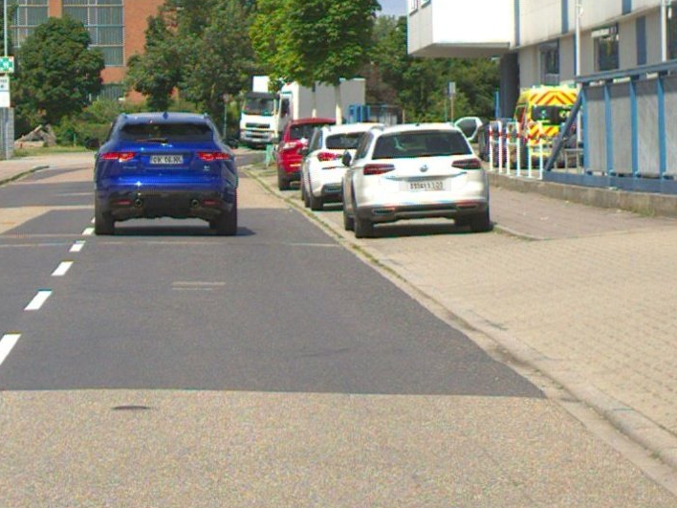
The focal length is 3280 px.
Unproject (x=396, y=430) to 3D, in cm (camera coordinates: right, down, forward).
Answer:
(31, 93, 1740)

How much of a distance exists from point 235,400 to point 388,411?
3.40ft

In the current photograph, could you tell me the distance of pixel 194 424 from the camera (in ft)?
57.2

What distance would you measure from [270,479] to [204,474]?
0.36 meters

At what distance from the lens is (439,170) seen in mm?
43480

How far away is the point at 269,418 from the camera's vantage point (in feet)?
58.6

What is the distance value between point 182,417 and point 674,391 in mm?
3329

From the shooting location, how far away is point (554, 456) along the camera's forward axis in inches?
640

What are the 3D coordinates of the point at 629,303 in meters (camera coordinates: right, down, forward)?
(2.40, 0.41, 27.20)

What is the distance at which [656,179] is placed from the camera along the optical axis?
157 feet

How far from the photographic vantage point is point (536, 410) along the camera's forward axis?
18901 mm

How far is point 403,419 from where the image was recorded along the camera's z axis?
18048 mm

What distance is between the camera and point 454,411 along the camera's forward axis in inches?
729

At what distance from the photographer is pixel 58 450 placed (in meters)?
16.0

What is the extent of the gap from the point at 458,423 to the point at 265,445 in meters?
1.76

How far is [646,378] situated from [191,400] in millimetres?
3279

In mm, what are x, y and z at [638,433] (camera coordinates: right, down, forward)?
(1596, 949, 17579)

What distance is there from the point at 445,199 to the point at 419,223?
553mm
